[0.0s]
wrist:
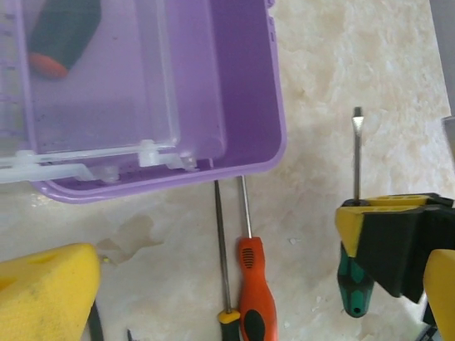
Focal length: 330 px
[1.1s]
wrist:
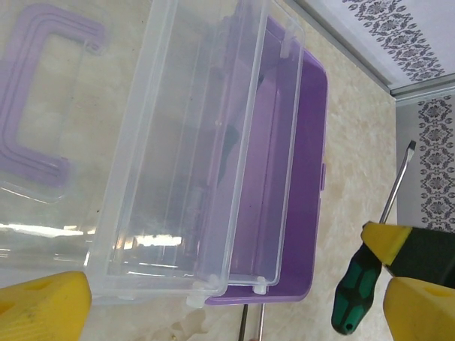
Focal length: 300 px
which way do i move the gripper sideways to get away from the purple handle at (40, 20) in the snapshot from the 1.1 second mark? right
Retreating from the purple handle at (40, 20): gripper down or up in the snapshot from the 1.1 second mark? down
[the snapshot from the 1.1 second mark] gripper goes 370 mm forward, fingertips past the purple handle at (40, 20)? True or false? true
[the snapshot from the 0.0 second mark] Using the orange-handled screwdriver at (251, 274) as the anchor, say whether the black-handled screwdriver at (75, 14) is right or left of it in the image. left
